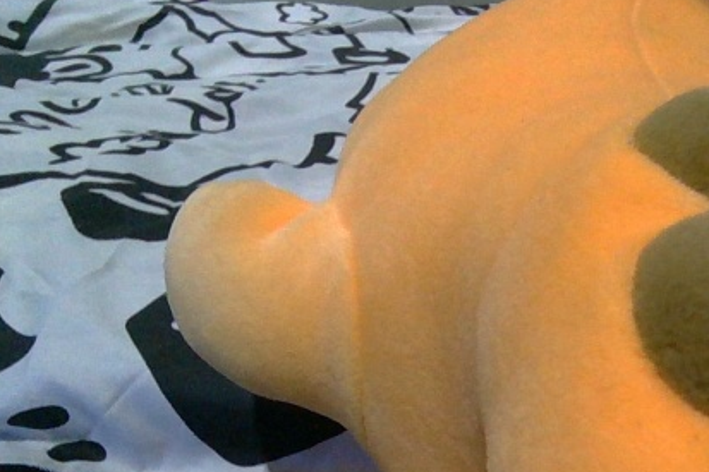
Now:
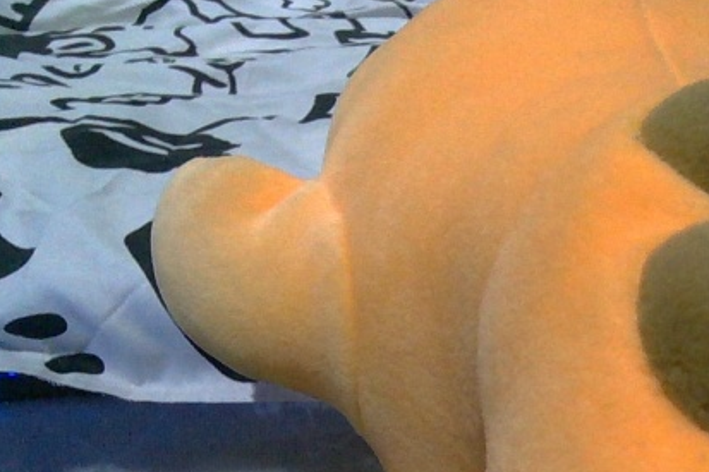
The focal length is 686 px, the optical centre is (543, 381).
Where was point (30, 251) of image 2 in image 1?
[31, 339]
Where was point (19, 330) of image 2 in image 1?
[22, 422]
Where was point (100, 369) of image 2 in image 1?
[102, 457]
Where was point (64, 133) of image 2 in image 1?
[64, 195]
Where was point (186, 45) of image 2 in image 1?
[183, 66]
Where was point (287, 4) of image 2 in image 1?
[284, 17]
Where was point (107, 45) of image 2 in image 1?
[104, 67]
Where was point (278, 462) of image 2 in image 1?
out of view
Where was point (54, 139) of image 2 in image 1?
[54, 204]
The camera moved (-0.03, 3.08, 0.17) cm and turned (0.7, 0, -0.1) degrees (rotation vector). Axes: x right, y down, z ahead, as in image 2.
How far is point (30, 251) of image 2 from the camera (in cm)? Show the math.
In image 1: (31, 339)
Lens distortion: too large to triangulate
Depth ≈ 21.7 cm
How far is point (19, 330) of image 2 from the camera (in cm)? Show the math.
In image 1: (22, 422)
Lens distortion: too large to triangulate
Depth ≈ 20.5 cm
